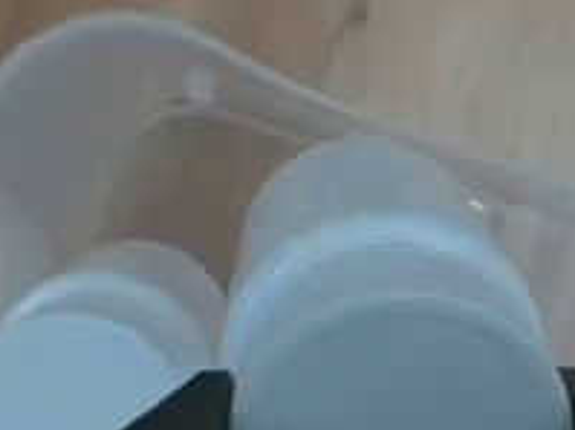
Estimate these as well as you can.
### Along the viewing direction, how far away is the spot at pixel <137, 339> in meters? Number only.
0.141

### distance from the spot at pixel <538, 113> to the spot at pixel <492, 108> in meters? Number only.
0.011

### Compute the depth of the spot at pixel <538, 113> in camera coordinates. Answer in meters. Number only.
0.214

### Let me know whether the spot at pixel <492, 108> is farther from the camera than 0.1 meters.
yep

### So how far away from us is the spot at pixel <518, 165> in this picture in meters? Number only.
0.215

